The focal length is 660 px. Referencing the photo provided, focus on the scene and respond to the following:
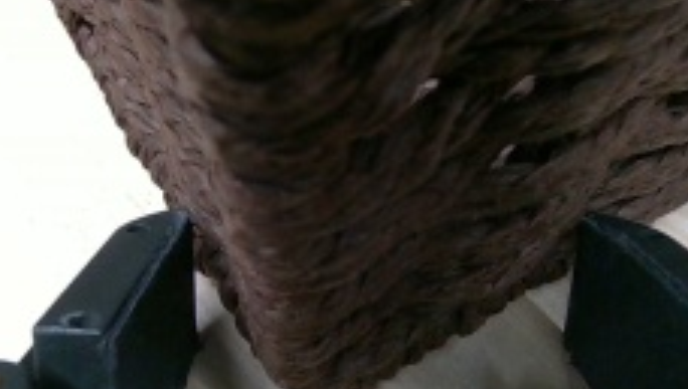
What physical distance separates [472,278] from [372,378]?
2.7 centimetres

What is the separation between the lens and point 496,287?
0.09 metres

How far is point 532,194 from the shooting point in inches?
2.63

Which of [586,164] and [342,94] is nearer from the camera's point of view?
[342,94]

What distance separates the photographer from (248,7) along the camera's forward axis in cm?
3.3

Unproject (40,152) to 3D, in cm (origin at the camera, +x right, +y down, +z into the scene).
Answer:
(-5.8, -0.8, 12.3)

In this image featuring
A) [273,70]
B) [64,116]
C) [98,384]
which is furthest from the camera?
[64,116]

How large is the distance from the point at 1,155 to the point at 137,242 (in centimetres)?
6.2

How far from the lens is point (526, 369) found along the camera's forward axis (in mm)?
102

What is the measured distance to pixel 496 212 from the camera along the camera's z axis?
0.219 ft

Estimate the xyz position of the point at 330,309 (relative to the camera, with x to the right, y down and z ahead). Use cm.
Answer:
(-0.1, 1.1, 6.2)

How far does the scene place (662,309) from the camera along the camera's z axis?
0.07 m

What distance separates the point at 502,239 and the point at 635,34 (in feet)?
0.09

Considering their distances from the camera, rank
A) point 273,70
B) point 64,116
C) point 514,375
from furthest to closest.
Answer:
1. point 64,116
2. point 514,375
3. point 273,70

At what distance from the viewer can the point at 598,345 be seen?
8.2 cm

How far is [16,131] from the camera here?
0.413 ft

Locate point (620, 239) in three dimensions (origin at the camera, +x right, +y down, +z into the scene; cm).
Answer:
(3.3, 0.5, 7.9)

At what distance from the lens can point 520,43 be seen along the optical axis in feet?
0.16

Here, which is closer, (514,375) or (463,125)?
(463,125)

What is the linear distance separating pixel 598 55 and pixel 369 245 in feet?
0.08

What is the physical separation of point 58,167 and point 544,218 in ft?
0.29

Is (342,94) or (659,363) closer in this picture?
(342,94)

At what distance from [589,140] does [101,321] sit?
49 mm
